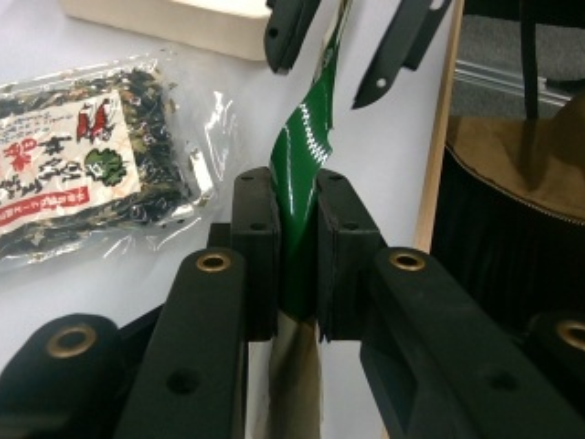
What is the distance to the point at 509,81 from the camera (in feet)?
4.295

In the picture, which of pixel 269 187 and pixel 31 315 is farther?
pixel 31 315

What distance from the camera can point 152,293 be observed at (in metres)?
0.247

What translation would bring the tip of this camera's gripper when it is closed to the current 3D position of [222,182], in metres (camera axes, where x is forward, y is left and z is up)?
(0.178, 0.048, 0.023)

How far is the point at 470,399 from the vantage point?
0.164 ft

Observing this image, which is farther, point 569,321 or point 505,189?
point 505,189

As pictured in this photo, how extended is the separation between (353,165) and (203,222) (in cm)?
12.0

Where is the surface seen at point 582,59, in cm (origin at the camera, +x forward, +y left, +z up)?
(140.3, -97.1, 53.9)

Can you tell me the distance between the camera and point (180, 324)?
6.1 cm

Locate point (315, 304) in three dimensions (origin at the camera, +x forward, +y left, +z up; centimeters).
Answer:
(10.0, -0.6, -2.1)

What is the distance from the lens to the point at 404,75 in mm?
350

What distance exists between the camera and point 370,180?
299 millimetres

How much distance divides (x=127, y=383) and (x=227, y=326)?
1.9 cm

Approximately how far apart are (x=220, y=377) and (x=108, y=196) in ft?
0.772

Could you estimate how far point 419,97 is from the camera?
0.340 m

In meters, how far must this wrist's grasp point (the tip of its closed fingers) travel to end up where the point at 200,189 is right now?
0.176

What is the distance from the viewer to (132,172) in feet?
0.871

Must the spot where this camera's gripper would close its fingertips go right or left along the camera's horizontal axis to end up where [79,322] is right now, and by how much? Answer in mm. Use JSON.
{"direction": "left", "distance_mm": 31}

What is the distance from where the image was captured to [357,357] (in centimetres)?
24.3

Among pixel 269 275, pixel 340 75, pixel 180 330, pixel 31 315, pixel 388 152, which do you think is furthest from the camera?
pixel 340 75

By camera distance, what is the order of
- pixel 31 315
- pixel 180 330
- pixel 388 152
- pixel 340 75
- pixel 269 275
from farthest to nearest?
pixel 340 75 → pixel 388 152 → pixel 31 315 → pixel 269 275 → pixel 180 330

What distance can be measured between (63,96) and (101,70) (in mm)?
39

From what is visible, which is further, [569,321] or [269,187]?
[269,187]

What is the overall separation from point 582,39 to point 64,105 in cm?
173.7

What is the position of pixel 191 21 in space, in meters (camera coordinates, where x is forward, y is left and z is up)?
(0.313, 0.082, 0.160)

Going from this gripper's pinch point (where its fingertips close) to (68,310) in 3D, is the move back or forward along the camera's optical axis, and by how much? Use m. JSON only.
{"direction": "forward", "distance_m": 0.130}

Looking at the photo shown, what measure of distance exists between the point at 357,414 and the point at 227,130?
216mm
